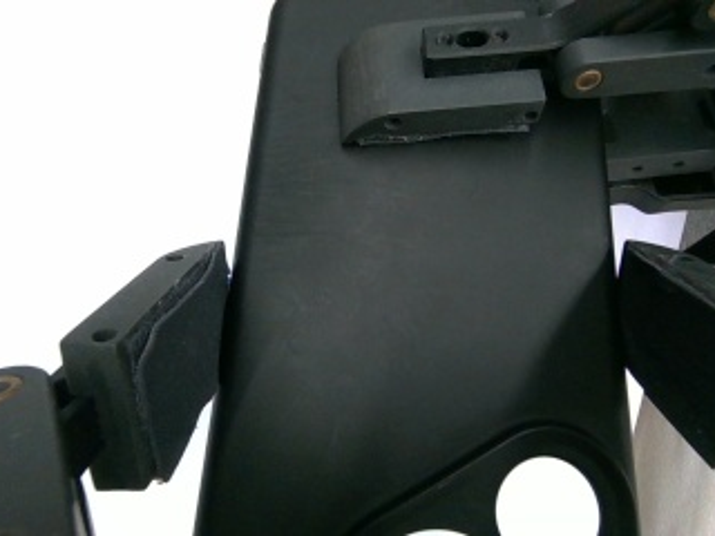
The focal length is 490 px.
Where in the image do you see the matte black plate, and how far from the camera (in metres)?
(410,324), 0.086 metres

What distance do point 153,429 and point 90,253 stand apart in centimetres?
14.7

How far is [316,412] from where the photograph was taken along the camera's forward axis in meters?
0.08

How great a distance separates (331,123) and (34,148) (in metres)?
0.17

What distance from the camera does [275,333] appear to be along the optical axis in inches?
3.41

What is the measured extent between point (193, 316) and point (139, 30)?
19.9 cm

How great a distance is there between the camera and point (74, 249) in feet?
0.64

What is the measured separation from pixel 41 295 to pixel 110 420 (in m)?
0.15

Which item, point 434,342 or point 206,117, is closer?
point 434,342

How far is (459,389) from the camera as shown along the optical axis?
83 millimetres

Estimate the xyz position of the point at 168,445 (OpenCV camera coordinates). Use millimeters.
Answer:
(-29, 27, 76)

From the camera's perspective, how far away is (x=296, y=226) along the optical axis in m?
0.09

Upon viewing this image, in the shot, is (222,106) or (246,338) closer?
(246,338)

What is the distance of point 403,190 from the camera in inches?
3.59

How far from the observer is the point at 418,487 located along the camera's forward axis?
7.9cm

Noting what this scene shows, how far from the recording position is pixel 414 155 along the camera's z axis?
9.2 cm

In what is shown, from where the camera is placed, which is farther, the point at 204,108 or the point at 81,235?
the point at 204,108

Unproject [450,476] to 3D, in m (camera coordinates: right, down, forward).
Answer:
(0.015, 0.035, 0.079)
